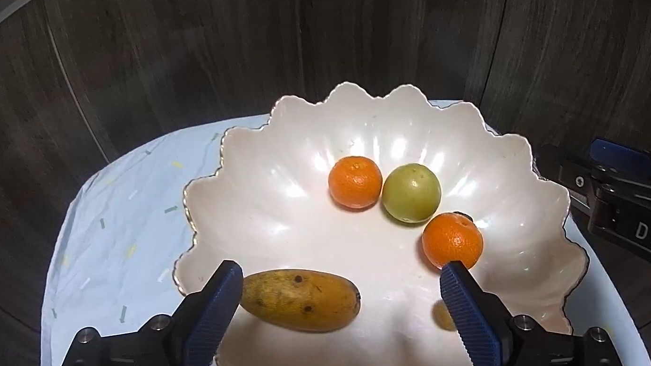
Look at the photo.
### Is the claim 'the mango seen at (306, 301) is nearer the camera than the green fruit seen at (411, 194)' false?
no

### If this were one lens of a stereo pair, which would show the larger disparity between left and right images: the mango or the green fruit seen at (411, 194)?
the mango

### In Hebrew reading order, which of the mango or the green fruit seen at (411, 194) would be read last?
the mango

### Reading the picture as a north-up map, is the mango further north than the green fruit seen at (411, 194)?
no

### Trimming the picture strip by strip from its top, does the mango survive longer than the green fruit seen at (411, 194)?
yes

